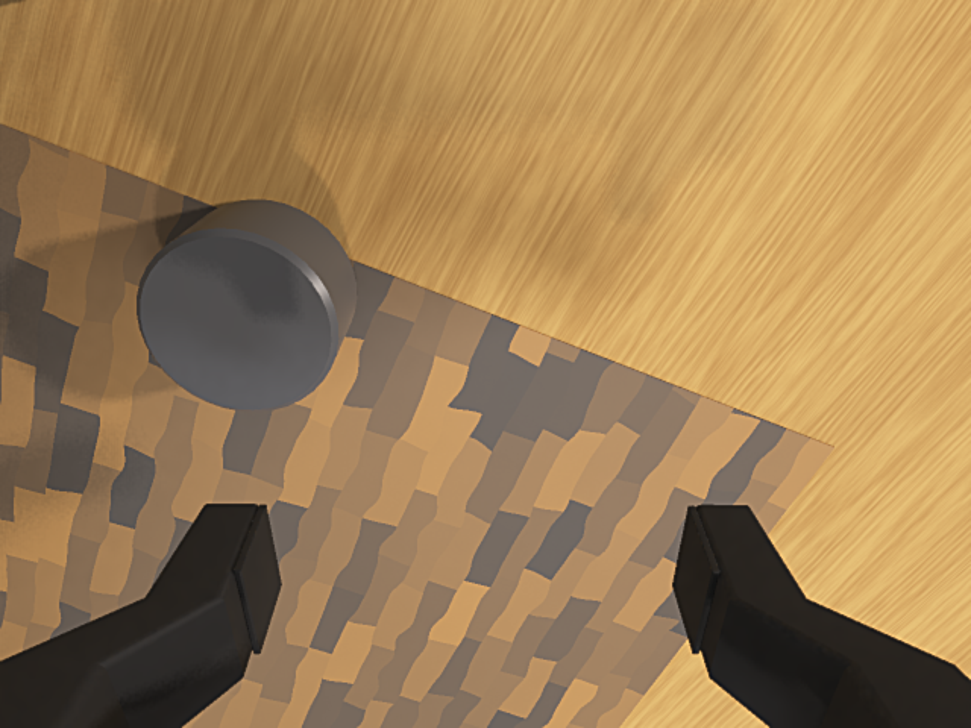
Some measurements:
For alignment with the cylinder, is a left correction of the hand required? Return a boolean. -> True
How far is the point at 91,58 displaced sideways from the gripper fingers? (in cm) No need to be exact. Answer in a sentence. -> For the fingers to line up with the point at 91,58, the hand should shift 9 centimetres to the left.
Is the gripper more to the left than the point at 883,483 is? Return a boolean. -> True
Please report the left/right offset of the point at 143,367 from the gripper. (in cm) No need to be exact. Answer in a sentence. -> Measured left/right from the fingertips, the point at 143,367 sits 9 centimetres to the left.
